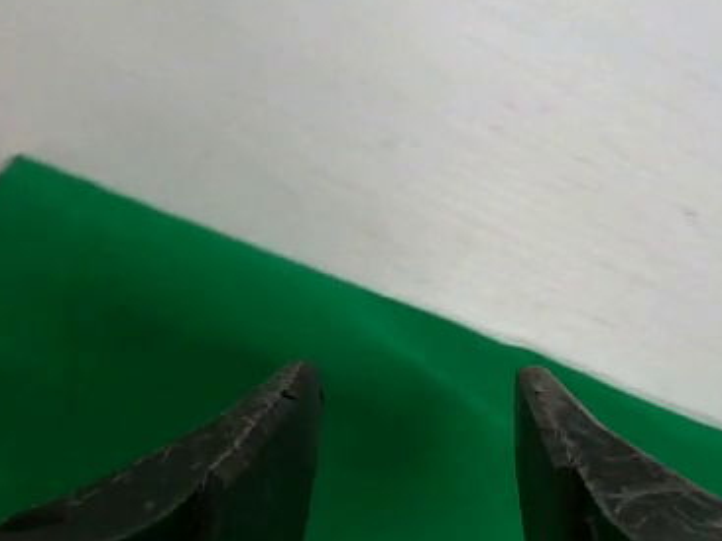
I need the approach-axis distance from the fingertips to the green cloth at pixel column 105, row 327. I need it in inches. Estimated 1.2 inches.
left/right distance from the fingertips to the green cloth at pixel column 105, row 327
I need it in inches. Around 3.0 inches left.
